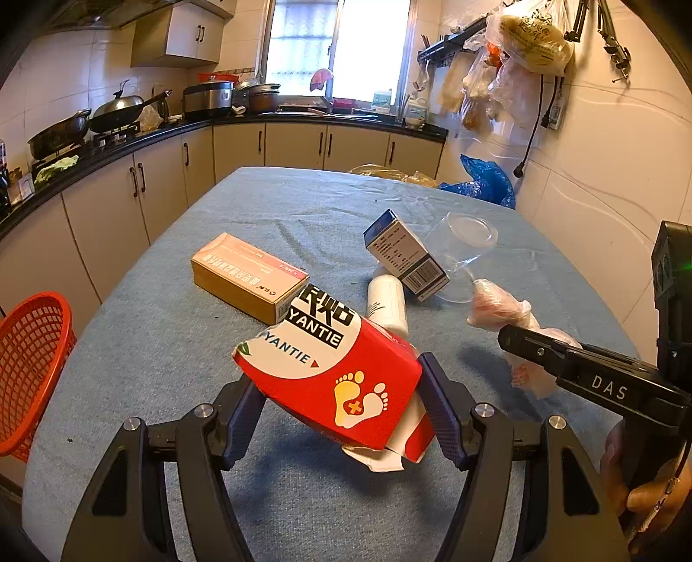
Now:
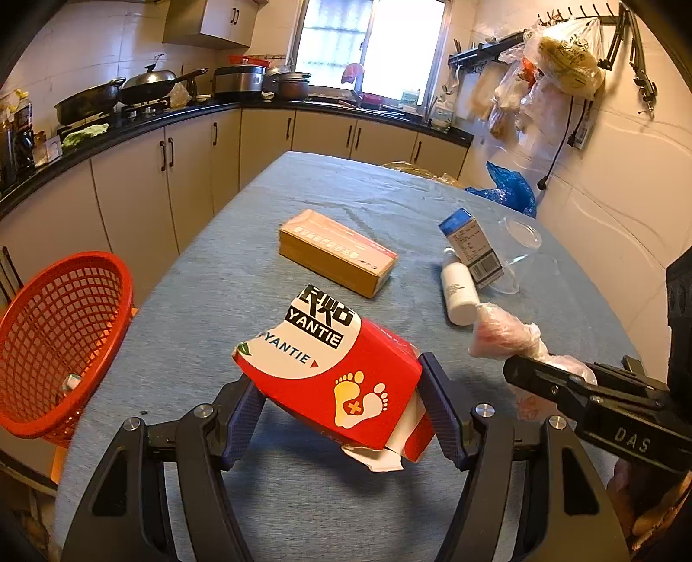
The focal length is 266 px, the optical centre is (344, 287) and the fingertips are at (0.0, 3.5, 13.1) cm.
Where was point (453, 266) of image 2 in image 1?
[379, 280]
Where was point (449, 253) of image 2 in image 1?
[379, 263]
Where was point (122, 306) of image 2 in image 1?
[62, 339]
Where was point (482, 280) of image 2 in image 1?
[422, 291]
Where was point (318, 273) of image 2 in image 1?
[226, 302]
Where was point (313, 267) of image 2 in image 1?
[221, 296]
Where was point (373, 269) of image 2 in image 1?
[270, 296]
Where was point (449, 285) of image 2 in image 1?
[369, 305]
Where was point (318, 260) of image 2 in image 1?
[223, 288]
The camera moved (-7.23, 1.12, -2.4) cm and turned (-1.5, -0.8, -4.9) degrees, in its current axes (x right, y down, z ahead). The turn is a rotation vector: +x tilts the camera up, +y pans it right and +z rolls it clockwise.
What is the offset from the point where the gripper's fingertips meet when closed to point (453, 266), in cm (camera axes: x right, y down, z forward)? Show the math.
Match in image 1: (379, 280)
Lens distortion: too large to triangulate
Depth by eye ≈ 24.0 cm
Right of the camera ≈ 10.5 cm
Down from the camera ≈ -1.9 cm
From the fingertips = (right, down, depth) - fingertips = (10.5, -1.9, 24.0) - (0.0, 3.5, 13.1) = (10.5, -5.4, 10.9) cm
If I closed now, would that point be between the fingertips? no
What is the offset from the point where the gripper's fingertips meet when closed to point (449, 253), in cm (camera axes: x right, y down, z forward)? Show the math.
Match in image 1: (379, 263)
Lens distortion: too large to triangulate
Depth by eye ≈ 26.8 cm
Right of the camera ≈ 11.2 cm
Down from the camera ≈ -3.7 cm
From the fingertips = (right, down, depth) - fingertips = (11.2, -3.7, 26.8) - (0.0, 3.5, 13.1) = (11.2, -7.2, 13.7) cm
If I closed now, would that point be between the fingertips? no
